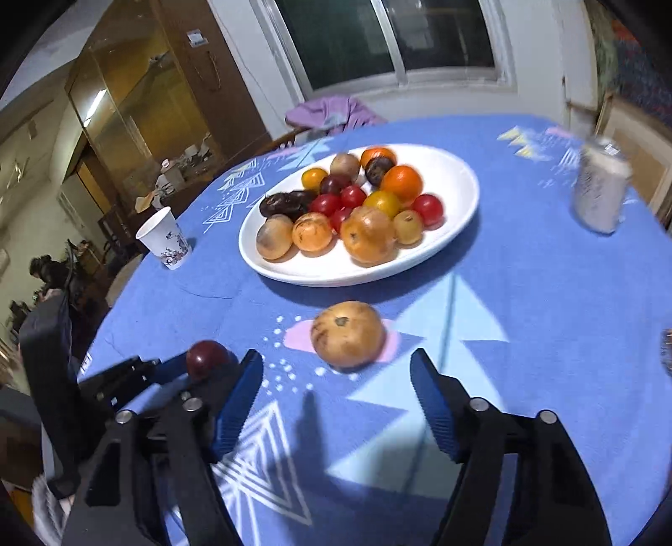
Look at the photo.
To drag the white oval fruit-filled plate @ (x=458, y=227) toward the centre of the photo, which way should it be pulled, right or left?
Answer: left
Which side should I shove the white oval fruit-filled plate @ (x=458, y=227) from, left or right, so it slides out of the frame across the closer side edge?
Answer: left
